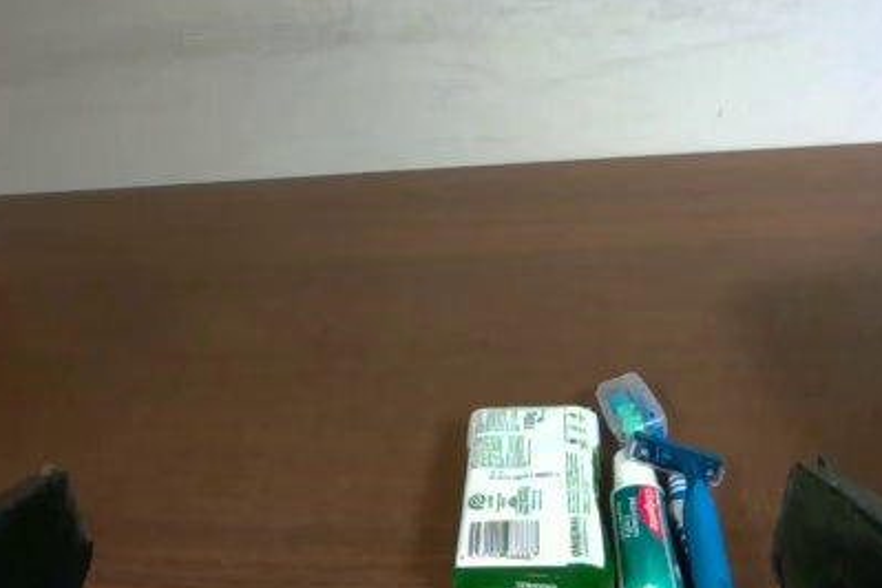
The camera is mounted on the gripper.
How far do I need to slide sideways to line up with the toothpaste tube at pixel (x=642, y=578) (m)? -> 0.073 metres right to line up with the toothpaste tube at pixel (x=642, y=578).
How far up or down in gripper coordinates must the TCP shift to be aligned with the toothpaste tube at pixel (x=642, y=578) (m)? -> The TCP, moving up or down in the tool frame to center on the toothpaste tube at pixel (x=642, y=578), needs to go 0.141 metres down.
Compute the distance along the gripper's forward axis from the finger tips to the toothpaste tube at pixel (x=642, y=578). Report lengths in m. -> About 0.104 metres along the axis.
